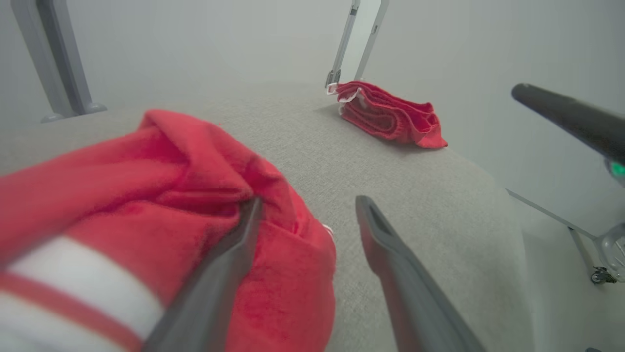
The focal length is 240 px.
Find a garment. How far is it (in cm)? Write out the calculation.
Pixel: (396, 119)
Opposite edges: (381, 136), (394, 96)
Apparent size = √((394 − 381)² + (136 − 96)²) = 42 px
True size ≈ 5.6 cm
Depth = focal length × true size / apparent size = 240 × 5.6 / 42 = 32.0 cm
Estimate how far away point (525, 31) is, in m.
0.656
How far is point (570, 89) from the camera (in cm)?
61.3
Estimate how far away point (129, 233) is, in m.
0.069
